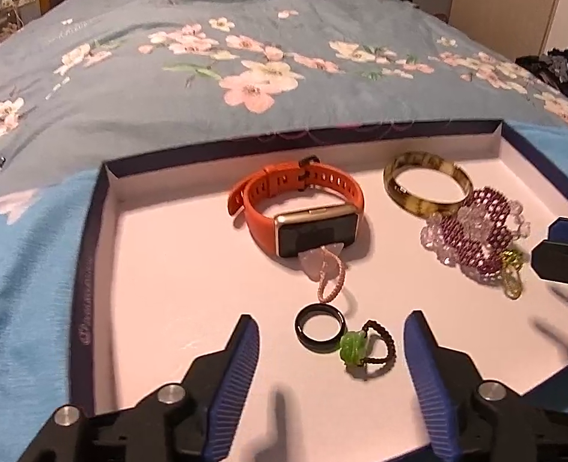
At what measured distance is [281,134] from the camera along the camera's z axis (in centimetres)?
22.2

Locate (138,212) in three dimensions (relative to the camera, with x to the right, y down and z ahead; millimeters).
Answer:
(-88, -11, 212)

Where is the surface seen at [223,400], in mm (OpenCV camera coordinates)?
(-15, 40, 82)

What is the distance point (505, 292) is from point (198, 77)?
17.12 inches

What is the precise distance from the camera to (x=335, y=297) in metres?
0.172

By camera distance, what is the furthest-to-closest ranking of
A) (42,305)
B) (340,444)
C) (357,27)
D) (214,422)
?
(357,27) > (42,305) > (340,444) > (214,422)

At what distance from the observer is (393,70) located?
2.065ft

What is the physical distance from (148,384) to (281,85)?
421 millimetres

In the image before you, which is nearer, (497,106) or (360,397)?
(360,397)

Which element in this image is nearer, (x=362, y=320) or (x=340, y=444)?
(x=340, y=444)

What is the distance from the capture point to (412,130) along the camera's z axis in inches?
9.51

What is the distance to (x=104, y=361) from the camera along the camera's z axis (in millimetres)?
138

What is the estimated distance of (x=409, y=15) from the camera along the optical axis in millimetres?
1001

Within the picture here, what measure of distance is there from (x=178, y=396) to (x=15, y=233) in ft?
0.627

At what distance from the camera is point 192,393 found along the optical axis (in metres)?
0.079

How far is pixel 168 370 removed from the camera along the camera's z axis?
0.473 ft

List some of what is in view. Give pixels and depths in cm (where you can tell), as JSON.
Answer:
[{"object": "shallow white tray", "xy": [183, 273], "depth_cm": 18.1}, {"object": "dark cord", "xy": [363, 351]}, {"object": "orange watch", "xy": [303, 213], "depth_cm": 17.6}, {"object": "mottled bangle", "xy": [427, 184]}, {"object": "black ring", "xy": [321, 328]}]

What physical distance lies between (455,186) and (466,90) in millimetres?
447
